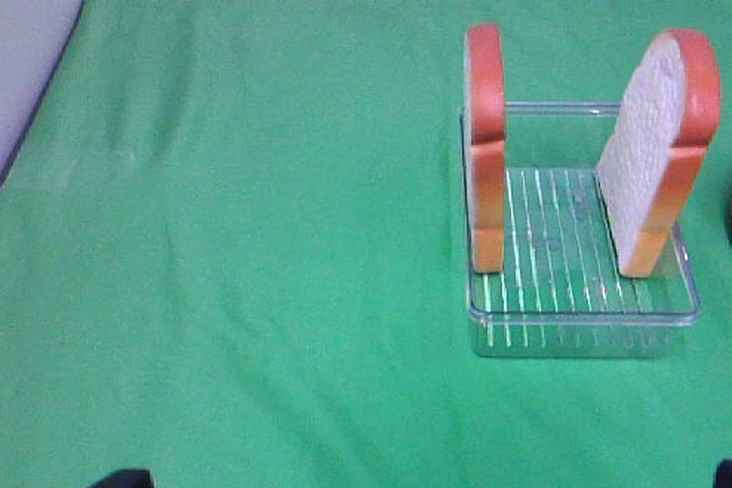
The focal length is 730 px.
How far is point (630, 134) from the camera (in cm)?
47.6
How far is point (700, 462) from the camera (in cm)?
41.4
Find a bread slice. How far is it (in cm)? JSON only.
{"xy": [667, 122], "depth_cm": 41.9}
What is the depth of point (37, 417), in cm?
41.5
